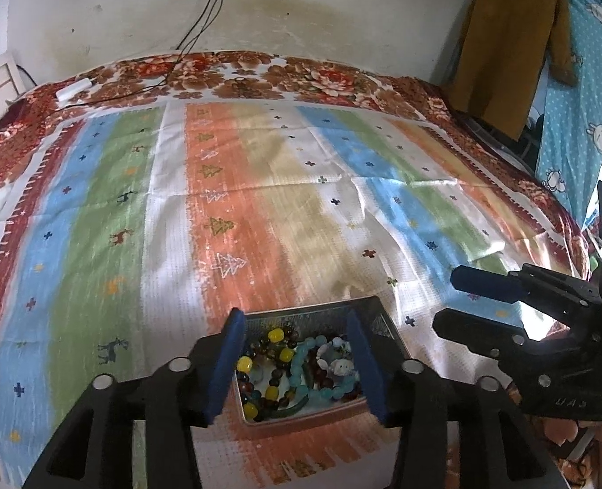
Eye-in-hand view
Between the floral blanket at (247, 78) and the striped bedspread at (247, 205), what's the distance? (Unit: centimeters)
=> ~68.4 centimetres
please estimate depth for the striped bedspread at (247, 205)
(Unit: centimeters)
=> ~40.2 centimetres
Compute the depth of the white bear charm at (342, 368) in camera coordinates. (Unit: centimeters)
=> ~24.1 centimetres
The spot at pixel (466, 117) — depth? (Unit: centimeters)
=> ~103.4 centimetres
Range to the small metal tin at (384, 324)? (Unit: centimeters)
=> ~23.3 centimetres
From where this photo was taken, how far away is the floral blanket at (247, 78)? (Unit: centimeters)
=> ~81.7 centimetres
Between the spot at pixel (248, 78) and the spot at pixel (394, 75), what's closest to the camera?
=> the spot at pixel (248, 78)
